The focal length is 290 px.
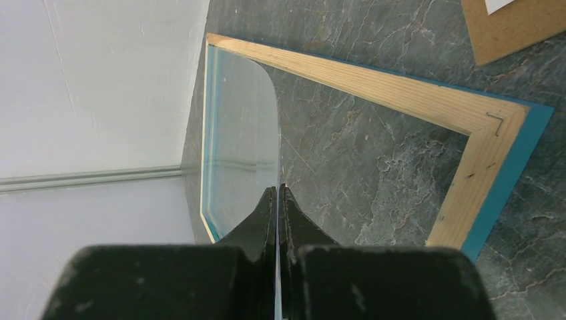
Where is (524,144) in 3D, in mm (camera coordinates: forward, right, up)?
(108, 92, 6)

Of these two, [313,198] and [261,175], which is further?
[261,175]

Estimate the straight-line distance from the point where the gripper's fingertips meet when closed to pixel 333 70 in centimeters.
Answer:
9.2

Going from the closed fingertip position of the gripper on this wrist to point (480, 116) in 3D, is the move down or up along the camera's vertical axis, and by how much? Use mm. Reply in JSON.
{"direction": "up", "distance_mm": 34}

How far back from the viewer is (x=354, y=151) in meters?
0.20

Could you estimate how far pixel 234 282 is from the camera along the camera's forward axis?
0.03 m

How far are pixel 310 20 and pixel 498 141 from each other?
18.0 cm

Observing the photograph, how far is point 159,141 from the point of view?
775 mm

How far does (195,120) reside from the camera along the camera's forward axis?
0.64m

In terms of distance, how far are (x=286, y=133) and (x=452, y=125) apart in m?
0.17

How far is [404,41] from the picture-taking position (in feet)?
0.53

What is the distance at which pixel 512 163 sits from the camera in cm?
11.0

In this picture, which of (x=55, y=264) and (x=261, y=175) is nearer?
(x=261, y=175)

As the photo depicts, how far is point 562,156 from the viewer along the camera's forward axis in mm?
107

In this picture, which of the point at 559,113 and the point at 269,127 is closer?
the point at 559,113

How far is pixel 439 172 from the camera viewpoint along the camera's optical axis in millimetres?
149

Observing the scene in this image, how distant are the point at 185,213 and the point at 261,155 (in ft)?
1.95

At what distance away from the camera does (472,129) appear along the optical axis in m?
0.12

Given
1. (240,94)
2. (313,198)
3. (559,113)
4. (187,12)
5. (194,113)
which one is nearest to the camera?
(559,113)

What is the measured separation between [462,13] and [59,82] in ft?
2.19

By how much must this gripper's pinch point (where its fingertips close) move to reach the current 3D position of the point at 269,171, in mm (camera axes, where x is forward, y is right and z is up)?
(178, -12, 5)

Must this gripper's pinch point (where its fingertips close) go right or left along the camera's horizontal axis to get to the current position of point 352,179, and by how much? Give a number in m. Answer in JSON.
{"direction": "right", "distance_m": 0.053}

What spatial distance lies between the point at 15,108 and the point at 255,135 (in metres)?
0.54

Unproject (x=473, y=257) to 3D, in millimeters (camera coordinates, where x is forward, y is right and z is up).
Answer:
(133, 89, -45)

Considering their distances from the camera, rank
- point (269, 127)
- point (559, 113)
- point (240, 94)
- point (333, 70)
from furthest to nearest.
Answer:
1. point (240, 94)
2. point (269, 127)
3. point (333, 70)
4. point (559, 113)

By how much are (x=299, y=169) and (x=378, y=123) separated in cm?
10.3

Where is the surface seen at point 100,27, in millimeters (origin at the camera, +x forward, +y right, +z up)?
(493, -313, 230)
